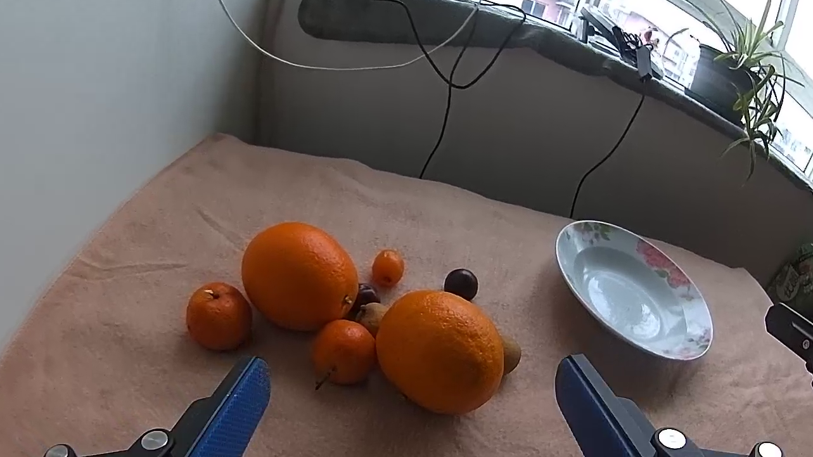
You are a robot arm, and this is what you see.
Q1. If I exchange the positions of the potted plant and the large orange at (439, 348), which way does the potted plant travel in this photo, right or left?
A1. Left.

Q2. Moving the potted plant only sideways to close the gap with the large orange at (439, 348), does it go right or left?
A2. Left.

Q3. A rope from the camera is just long enough to reach the large orange at (439, 348). Would it reach the potted plant too?
A3. No.

Q4. With image rows numbered from the top starting at zero, is the row number of the potted plant larger than that of the large orange at (439, 348)?
A4. No.

Q5. Viewing this photo on a small screen that starts at the top and scrolls down, which of the potted plant or the large orange at (439, 348) comes into view first?
A5. The potted plant.

Q6. After spinning the image a half circle, would the floral plate at (622, 279) lie left or right of centre?
A6. Left.

